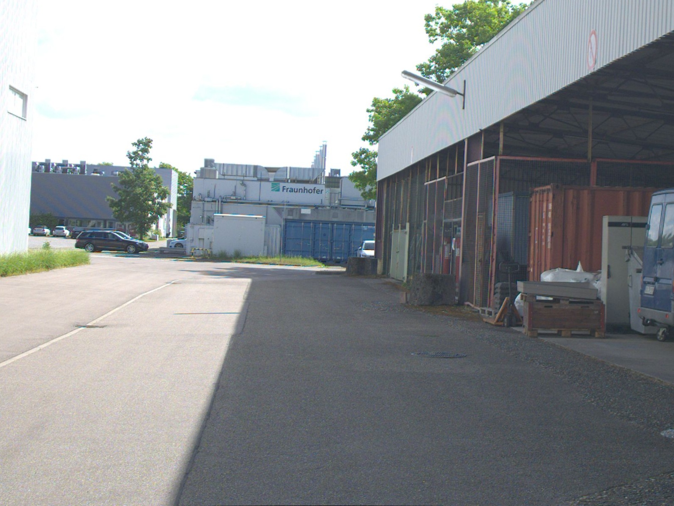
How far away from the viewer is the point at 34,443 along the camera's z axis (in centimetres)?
1050

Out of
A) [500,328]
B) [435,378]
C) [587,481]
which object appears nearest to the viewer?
[587,481]

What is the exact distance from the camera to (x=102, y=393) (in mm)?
13693

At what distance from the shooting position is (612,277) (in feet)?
83.5

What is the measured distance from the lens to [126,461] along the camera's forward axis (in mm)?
9672

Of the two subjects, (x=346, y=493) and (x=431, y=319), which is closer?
(x=346, y=493)

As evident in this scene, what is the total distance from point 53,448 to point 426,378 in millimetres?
6383

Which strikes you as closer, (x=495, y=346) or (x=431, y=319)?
(x=495, y=346)

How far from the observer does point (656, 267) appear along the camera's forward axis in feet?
69.3

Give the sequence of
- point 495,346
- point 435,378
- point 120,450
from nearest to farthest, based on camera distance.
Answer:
point 120,450
point 435,378
point 495,346

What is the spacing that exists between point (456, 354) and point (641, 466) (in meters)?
9.10

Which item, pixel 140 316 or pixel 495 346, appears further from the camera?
pixel 140 316

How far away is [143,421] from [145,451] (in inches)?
61.1

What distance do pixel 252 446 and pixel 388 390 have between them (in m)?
4.13

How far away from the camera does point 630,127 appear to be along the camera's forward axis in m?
43.1

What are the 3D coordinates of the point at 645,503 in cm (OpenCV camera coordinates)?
(182, 147, 856)

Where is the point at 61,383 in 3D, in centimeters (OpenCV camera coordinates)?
(-278, 131, 1452)

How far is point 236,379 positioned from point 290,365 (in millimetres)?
1734

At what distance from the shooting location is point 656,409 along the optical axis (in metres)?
13.4

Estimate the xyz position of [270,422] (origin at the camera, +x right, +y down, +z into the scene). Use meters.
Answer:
(-0.55, 1.39, 11.89)

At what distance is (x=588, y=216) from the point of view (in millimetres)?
26965

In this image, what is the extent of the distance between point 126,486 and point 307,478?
1.18 meters

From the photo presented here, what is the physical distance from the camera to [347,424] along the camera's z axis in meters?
11.9
